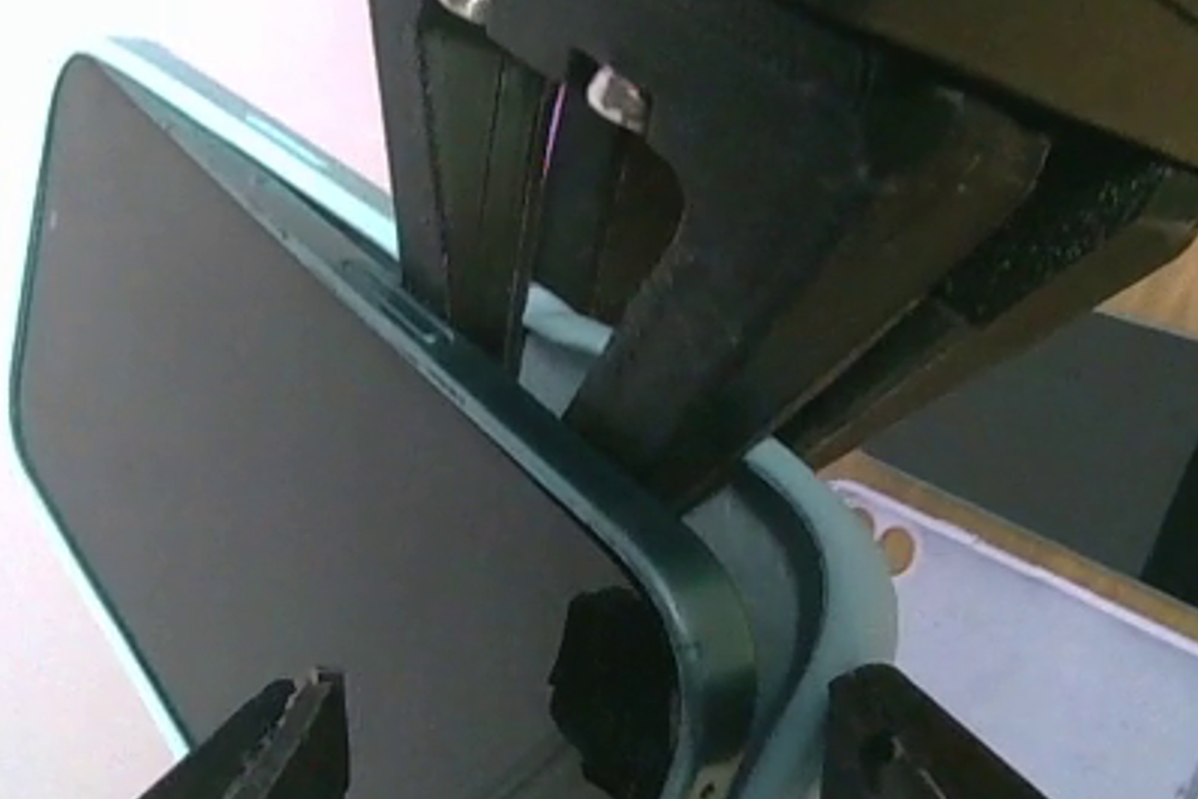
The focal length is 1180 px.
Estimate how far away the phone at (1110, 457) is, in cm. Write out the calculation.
Physical size ≈ 6.9 cm
Opposite edges: (1069, 547), (1168, 332)
Apparent size = √((1168 - 1069)² + (547 - 332)²) = 237 px
Depth = focal length × physical size / apparent size = 1180 × 6.9 / 237 = 34.4 cm
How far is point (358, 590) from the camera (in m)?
0.12
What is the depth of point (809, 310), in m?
0.08
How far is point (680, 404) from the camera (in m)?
0.09
